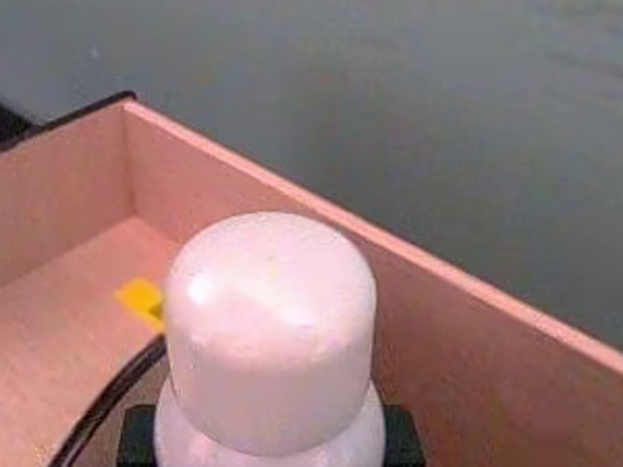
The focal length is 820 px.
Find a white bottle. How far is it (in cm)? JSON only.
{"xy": [268, 411], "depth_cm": 12.2}
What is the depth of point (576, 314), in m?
0.321
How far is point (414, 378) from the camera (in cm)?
25.5
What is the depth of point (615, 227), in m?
0.293
